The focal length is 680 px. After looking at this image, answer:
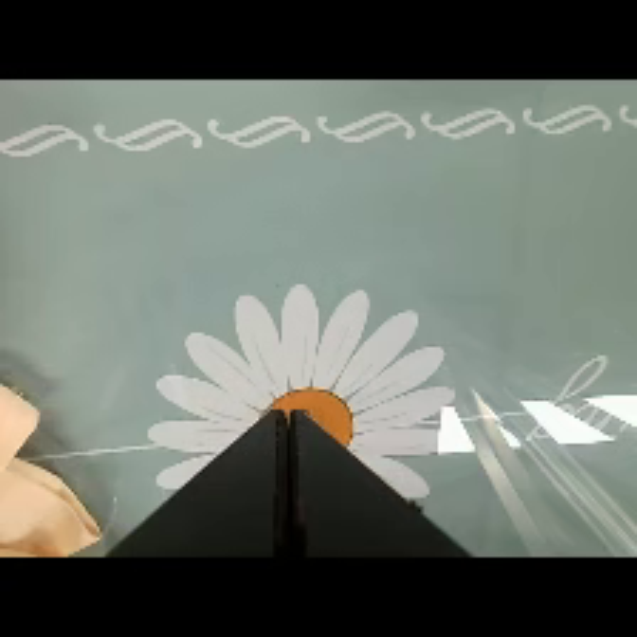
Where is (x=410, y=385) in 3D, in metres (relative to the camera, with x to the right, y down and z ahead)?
(0.045, 0.022, 0.268)

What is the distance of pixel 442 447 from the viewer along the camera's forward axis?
28.2 cm

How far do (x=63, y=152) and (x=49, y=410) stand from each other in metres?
0.094

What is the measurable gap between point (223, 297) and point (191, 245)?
22mm

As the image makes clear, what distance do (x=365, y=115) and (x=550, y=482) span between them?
0.178 meters

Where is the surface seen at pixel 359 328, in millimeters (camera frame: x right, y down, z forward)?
(23, 0, 255)

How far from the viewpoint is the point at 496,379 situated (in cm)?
27.3

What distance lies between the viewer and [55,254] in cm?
22.9

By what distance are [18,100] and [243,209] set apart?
0.077 meters

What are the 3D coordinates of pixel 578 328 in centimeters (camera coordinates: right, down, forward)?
(11.1, 0.0, 27.0)

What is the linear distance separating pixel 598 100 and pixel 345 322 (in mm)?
117

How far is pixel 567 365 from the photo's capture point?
0.904 feet

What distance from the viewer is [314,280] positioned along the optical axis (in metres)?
0.246

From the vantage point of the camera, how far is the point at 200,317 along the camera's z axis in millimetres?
245

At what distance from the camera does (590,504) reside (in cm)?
30.7

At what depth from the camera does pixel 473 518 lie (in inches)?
11.80

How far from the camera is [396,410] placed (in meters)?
0.272

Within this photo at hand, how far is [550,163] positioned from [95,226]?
0.159 meters
